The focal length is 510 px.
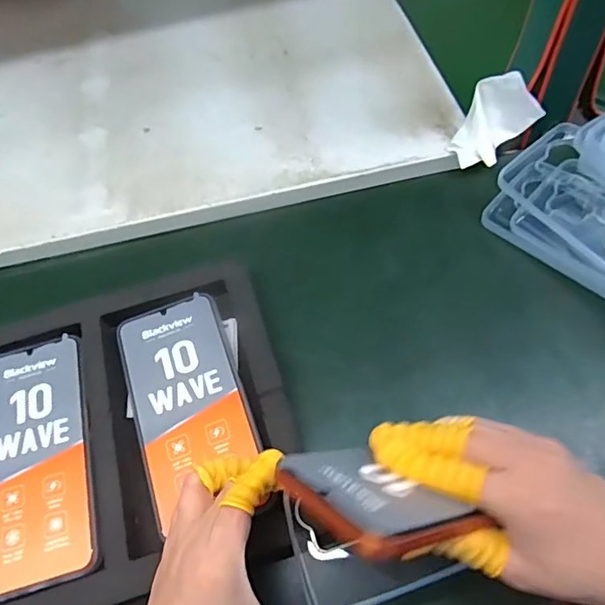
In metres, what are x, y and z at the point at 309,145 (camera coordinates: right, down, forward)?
(0.007, -0.150, 0.492)

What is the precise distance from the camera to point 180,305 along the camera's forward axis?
0.406 m

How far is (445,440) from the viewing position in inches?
9.69

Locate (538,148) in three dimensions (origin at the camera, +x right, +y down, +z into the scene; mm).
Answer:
(203, -131, 439)

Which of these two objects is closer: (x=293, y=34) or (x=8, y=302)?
(x=8, y=302)

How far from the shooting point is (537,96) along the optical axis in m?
0.441

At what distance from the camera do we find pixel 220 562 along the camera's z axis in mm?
255

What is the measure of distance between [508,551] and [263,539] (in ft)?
0.510

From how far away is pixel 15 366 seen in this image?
1.286ft

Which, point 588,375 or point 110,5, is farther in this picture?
point 110,5

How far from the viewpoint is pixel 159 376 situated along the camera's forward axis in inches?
14.87

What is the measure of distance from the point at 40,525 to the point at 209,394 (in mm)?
137

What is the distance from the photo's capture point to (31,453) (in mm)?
359

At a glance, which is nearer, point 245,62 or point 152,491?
point 152,491

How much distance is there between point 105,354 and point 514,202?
359mm

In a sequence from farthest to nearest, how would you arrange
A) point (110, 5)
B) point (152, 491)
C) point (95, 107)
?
point (110, 5) > point (95, 107) > point (152, 491)

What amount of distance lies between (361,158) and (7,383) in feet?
1.149

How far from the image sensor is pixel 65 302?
1.391 feet

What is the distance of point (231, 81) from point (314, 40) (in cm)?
11.1

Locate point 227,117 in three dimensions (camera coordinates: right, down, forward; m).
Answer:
(-0.076, -0.186, 0.521)

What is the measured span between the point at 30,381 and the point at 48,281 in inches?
3.86

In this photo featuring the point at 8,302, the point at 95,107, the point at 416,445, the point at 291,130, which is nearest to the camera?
the point at 416,445

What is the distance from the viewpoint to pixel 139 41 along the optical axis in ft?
1.999
